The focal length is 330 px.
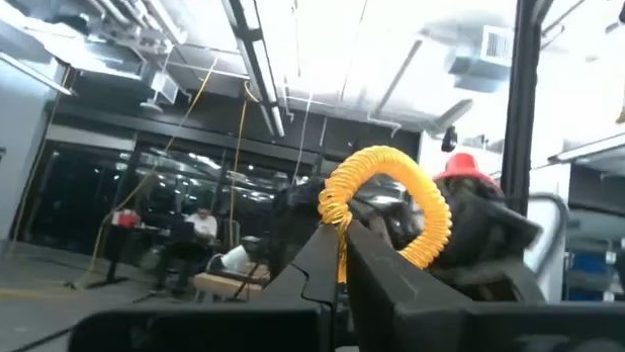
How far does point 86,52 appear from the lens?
3.892m

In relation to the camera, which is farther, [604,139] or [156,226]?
[156,226]

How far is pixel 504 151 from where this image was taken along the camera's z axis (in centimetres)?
56.1

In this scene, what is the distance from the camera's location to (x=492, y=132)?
11.805 feet

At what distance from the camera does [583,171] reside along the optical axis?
373.0 centimetres

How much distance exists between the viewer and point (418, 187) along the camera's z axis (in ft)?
0.384

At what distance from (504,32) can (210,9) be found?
261.4 centimetres

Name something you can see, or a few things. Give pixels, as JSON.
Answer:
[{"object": "yellow coiled band", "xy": [385, 199]}]

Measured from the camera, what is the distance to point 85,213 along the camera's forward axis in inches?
179.91

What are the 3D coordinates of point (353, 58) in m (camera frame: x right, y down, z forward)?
(0.421, -1.212, 3.372)

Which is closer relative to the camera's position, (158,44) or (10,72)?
(158,44)

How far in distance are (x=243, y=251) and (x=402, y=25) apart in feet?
7.478

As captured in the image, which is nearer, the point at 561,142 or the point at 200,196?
the point at 561,142

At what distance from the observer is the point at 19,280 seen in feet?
11.552

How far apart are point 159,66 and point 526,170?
4.419 m

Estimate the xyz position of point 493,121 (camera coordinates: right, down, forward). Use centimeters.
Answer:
(191.9, -57.6, 346.3)

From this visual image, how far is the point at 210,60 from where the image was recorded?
4065mm

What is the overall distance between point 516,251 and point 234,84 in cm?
455.2
